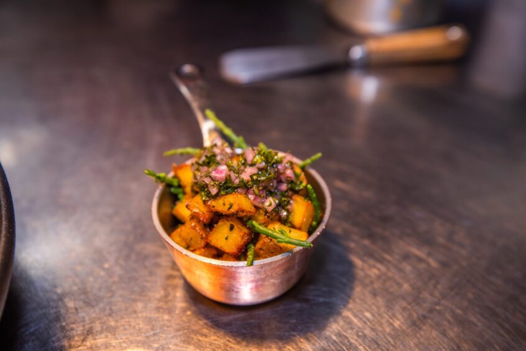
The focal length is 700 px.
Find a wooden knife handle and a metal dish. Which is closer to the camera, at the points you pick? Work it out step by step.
Wooden knife handle: pixel (413, 46), depth: about 60.7 cm
Metal dish: pixel (224, 271), depth: about 32.6 cm
Compare the depths: 32.6 < 60.7
Closer to the camera: metal dish
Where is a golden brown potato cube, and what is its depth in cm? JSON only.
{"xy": [273, 245], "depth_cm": 32.8}
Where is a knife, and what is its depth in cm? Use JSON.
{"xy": [352, 56], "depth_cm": 60.7}
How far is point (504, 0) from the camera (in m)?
0.532
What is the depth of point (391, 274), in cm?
39.1
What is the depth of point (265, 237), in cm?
32.8
